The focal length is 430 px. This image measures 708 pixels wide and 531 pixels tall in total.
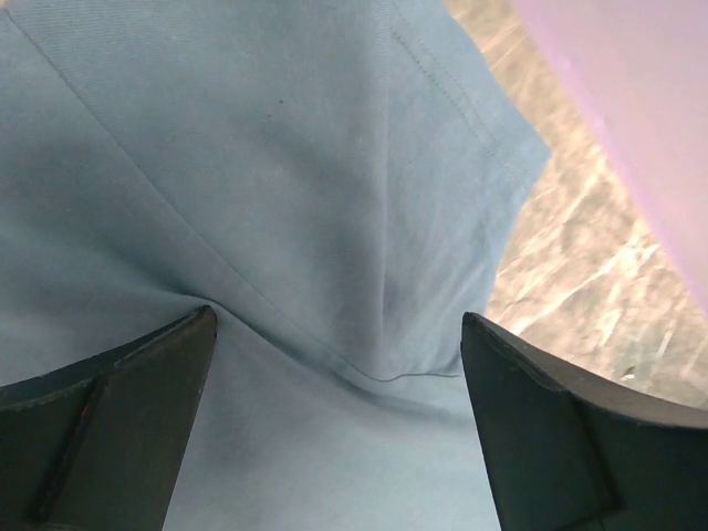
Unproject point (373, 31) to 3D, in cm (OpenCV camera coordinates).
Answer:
(0.8, -8.7, 15.8)

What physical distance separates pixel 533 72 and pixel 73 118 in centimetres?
19.5

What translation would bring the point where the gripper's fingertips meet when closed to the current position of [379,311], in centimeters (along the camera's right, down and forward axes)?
(1.8, 0.1, 4.1)

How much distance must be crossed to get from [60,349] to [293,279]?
0.258 ft

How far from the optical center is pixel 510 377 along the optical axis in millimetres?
101

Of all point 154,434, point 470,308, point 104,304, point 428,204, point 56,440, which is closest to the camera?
point 56,440

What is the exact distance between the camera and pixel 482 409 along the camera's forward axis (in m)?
0.122

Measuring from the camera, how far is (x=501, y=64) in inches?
7.74

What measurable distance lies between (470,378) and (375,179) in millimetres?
85

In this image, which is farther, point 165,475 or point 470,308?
point 470,308

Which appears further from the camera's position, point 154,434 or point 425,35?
point 425,35

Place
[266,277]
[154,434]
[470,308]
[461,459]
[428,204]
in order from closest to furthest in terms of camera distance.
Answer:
[154,434] < [266,277] < [428,204] < [470,308] < [461,459]

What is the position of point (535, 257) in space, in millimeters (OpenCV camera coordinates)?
(103, -6, 243)

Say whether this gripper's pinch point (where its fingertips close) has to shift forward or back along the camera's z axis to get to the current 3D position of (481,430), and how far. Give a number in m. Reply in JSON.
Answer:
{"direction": "back", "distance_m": 0.026}

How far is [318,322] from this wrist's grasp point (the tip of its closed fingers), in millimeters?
29

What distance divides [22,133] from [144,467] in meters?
0.093

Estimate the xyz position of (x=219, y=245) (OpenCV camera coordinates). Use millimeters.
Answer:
(-46, -8, 150)

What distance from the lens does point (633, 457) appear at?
57mm

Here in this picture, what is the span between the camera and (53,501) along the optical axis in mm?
72

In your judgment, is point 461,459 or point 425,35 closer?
point 425,35

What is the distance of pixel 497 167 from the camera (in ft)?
0.691

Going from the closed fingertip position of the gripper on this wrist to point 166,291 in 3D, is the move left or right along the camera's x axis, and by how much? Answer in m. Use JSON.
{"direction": "left", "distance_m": 0.057}

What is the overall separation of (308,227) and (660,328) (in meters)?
0.334

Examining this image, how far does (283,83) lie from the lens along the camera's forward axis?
0.148 meters

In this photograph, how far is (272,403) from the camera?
17.7 centimetres

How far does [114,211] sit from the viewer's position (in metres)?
0.131
